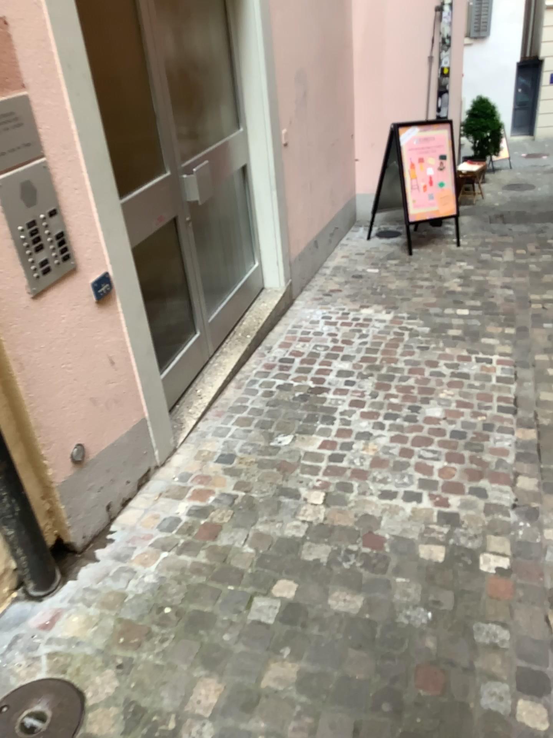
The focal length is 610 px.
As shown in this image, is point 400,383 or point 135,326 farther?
point 400,383

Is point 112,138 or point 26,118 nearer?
point 26,118

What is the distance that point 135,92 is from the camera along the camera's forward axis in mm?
2512

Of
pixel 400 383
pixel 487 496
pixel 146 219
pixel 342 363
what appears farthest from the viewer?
pixel 342 363

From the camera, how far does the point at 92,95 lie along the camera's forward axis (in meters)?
2.03

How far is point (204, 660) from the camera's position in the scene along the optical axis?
1763mm

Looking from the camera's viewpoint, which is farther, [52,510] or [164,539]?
[164,539]

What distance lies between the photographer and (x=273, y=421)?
309cm

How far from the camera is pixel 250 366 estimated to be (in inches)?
145

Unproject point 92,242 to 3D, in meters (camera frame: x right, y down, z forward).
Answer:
(-0.65, -0.42, 2.14)

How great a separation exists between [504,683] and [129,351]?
170 cm

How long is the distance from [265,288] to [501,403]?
186 cm

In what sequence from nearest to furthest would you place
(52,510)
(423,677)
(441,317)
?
(423,677) → (52,510) → (441,317)

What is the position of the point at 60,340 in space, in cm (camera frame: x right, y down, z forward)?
(-71, -7, 201)

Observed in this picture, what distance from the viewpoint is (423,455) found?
2732 millimetres

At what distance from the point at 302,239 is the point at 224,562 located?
3219 mm

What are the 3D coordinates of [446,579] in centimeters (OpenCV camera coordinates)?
(57, 72, 202)

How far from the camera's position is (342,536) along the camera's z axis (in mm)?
2258

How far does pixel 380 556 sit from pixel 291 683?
0.60 metres

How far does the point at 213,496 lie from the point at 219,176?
1872mm

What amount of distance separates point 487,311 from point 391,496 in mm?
2273

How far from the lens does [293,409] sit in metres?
3.19

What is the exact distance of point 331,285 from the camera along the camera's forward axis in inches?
192
